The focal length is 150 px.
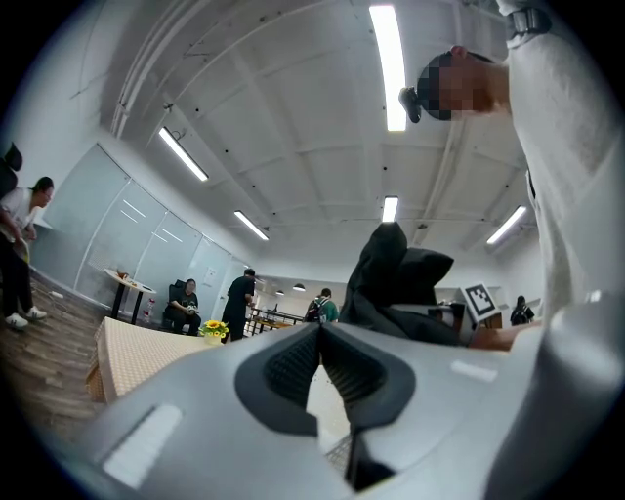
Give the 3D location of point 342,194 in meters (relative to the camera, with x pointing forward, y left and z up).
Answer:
(3.284, -0.621, 1.262)

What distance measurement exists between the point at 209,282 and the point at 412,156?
5294 millimetres

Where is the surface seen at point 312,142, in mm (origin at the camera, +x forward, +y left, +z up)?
(2276, 64, 1897)

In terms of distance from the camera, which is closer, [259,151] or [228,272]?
[259,151]

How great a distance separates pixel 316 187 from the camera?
10.594 ft

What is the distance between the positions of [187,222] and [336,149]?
11.817 feet

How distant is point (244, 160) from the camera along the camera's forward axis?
2.73 meters

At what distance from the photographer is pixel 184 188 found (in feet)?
8.65

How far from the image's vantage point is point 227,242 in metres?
3.93

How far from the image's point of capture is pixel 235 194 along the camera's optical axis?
3.61 m

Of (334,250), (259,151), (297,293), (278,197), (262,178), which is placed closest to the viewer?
(259,151)

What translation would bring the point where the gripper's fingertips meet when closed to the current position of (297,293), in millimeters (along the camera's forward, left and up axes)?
(5561, 730, -1718)

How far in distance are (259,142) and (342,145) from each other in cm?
154.1

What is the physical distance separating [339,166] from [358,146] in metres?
0.54

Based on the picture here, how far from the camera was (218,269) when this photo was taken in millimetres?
3628

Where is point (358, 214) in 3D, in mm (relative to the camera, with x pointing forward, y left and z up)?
(3735, -1138, 911)

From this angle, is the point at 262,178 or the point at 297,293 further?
the point at 297,293

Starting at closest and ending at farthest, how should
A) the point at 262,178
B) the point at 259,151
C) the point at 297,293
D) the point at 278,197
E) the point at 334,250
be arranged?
1. the point at 259,151
2. the point at 262,178
3. the point at 278,197
4. the point at 334,250
5. the point at 297,293

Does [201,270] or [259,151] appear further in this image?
[201,270]

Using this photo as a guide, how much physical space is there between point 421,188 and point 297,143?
261.6 centimetres

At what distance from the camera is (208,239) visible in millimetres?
3357

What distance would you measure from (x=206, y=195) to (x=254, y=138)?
2.10m

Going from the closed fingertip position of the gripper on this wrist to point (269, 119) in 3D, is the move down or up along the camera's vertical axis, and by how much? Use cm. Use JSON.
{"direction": "up", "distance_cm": 211.4}

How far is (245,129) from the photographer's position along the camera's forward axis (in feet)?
6.83

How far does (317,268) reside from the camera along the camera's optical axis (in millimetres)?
4338

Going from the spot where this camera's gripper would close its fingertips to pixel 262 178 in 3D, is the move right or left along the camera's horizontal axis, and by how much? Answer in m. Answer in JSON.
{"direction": "left", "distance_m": 1.259}

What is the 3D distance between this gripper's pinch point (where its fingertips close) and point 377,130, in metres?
2.61
